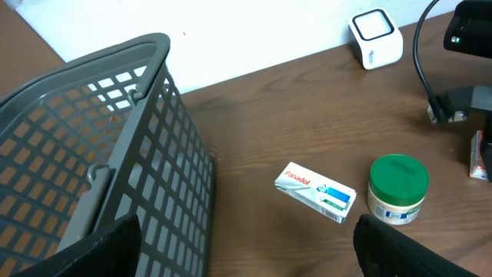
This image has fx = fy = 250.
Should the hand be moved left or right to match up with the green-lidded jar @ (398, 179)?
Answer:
right
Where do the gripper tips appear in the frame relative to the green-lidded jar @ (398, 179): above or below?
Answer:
below
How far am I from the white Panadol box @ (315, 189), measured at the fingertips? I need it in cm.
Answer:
32cm
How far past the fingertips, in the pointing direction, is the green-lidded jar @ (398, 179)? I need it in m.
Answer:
0.18m
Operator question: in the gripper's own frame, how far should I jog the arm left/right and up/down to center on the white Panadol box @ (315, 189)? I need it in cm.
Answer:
right: 11cm, down: 17cm
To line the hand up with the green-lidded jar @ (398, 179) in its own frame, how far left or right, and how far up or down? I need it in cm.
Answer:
right: 19cm, down: 11cm
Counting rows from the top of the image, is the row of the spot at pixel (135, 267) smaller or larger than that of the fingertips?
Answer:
larger
